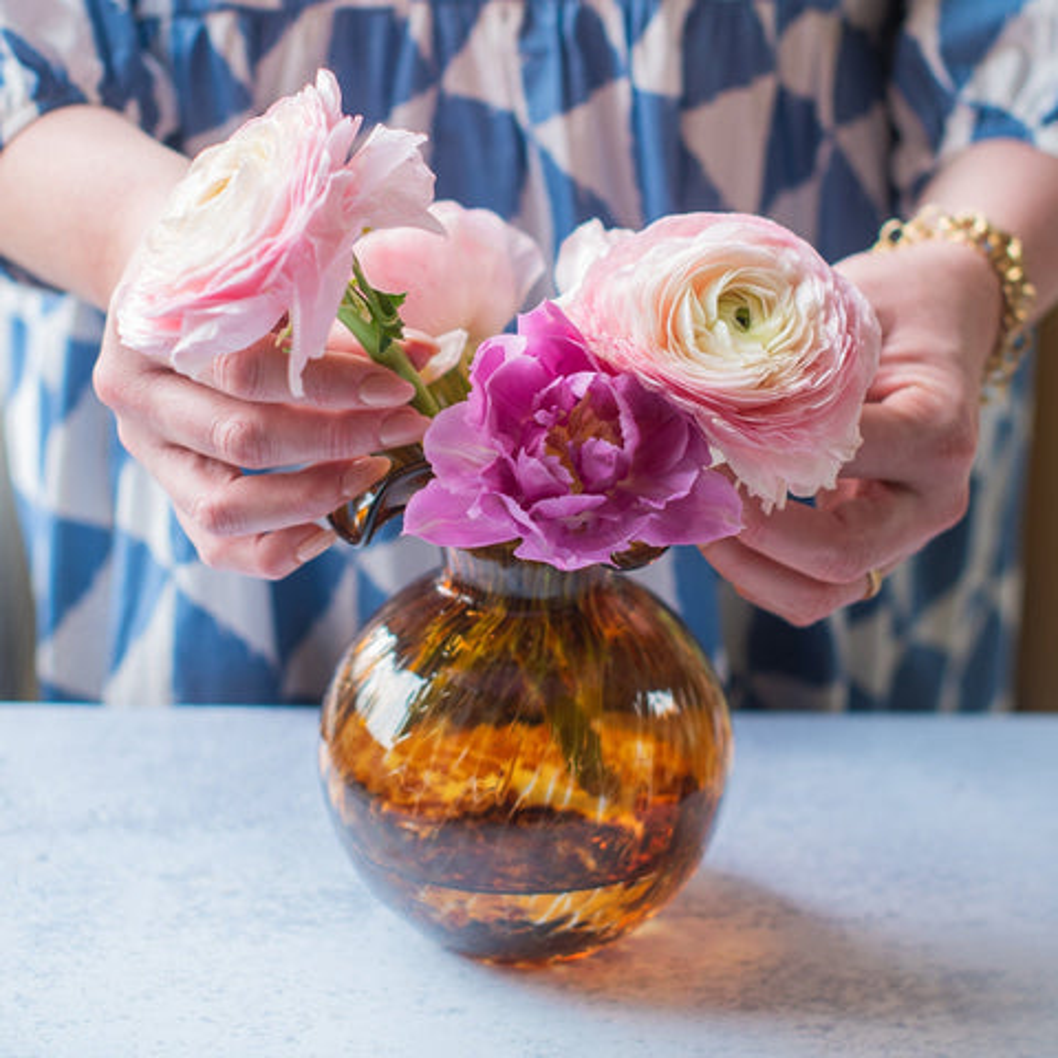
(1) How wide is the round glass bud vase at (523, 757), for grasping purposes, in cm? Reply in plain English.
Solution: Width-wise, the round glass bud vase at (523, 757) comes in at 11.1 centimeters.
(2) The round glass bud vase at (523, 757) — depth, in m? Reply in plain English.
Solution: The round glass bud vase at (523, 757) appears at a camera distance of 0.466 meters.
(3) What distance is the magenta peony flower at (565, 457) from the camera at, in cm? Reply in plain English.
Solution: The distance from the camera to the magenta peony flower at (565, 457) is 41.7 centimeters.
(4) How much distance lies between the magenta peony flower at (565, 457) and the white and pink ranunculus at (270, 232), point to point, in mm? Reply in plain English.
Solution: The magenta peony flower at (565, 457) and the white and pink ranunculus at (270, 232) sit about 88 millimeters from each other.
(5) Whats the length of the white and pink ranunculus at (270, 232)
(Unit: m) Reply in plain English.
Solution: The true length of the white and pink ranunculus at (270, 232), not its pixel size, is 0.077 meters.
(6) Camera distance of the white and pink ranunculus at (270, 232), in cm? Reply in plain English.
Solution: From the viewpoint of this photo, the white and pink ranunculus at (270, 232) is 39.0 centimeters away.
